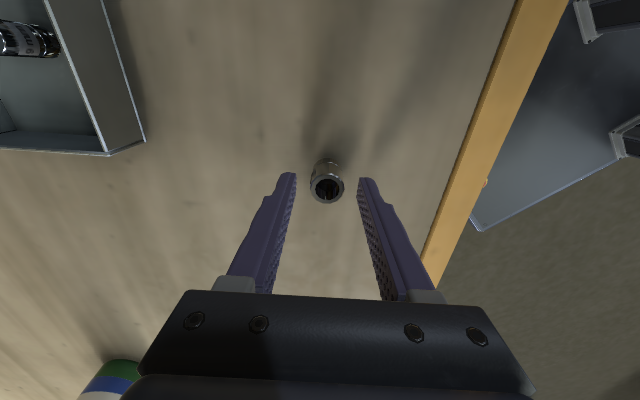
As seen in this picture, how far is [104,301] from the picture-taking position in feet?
0.930

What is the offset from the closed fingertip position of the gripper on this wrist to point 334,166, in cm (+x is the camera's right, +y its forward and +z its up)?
(0.6, 0.4, 1.4)

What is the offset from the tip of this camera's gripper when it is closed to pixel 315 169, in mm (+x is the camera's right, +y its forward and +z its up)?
(-9, 6, 12)

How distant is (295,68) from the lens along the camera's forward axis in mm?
156

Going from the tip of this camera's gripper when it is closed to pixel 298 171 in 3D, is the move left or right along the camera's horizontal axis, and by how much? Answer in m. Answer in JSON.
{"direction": "left", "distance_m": 0.023}

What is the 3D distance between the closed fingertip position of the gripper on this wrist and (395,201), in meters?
0.074

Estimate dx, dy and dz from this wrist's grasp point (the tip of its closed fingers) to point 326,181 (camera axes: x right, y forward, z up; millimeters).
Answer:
(0, 8, 3)

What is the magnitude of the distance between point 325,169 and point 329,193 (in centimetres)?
2.1

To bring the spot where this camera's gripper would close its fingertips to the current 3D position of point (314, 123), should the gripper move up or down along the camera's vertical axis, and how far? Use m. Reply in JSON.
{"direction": "up", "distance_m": 0.047}

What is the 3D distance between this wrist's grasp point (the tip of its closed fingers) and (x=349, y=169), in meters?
0.034

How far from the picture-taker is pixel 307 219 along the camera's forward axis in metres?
0.217

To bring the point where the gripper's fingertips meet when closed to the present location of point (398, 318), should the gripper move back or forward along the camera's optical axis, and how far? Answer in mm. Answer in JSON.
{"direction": "back", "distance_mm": 110}

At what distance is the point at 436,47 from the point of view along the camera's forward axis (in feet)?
0.486

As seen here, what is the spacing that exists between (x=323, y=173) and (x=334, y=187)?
2.4 cm

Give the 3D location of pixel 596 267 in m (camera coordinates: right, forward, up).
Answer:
(1.421, 1.170, -0.347)

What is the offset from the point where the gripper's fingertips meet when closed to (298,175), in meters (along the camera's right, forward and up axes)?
(-0.023, 0.027, 0.010)

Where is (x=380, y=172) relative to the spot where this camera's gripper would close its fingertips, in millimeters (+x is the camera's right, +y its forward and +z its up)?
(46, 24, 12)

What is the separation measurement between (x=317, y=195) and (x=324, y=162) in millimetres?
28

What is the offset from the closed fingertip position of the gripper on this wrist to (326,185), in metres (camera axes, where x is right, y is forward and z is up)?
(0.000, 0.010, 0.000)

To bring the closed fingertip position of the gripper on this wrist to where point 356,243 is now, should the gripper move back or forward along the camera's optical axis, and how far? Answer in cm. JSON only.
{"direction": "forward", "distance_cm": 6.2}
